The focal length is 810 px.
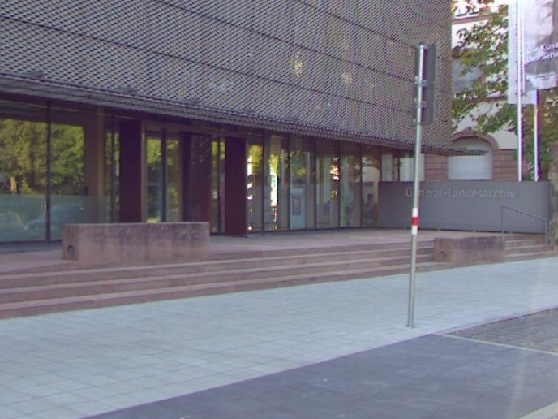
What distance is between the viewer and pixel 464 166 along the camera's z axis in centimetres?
4541

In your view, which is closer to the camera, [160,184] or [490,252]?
[160,184]

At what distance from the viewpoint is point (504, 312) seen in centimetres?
1131

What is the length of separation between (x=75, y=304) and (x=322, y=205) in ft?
64.4

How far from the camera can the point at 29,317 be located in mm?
9152

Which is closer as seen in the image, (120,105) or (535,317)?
(535,317)

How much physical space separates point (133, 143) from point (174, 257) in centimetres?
365

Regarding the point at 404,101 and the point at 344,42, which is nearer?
the point at 344,42

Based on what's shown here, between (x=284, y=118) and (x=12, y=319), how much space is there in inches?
419

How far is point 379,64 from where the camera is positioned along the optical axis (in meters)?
26.2

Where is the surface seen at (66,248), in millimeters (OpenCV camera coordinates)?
(-3172, 580, 11751)

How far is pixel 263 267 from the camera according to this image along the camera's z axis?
13944 millimetres

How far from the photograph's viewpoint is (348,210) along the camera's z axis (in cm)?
3050

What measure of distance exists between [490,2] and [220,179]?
28.0 meters

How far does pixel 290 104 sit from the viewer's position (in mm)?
21317

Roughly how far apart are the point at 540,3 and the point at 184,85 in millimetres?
14179

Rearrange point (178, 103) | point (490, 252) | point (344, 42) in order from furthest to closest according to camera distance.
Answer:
1. point (344, 42)
2. point (490, 252)
3. point (178, 103)

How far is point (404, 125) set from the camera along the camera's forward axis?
91.9 ft

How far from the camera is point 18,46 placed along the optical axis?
13.0m

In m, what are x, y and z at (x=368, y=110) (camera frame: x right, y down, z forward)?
(2.56, -2.90, 25.54)

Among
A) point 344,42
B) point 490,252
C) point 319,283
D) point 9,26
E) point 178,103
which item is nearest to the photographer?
point 9,26

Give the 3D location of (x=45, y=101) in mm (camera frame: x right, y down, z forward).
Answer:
(-4498, -2014, 15063)

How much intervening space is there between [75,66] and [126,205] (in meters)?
3.11
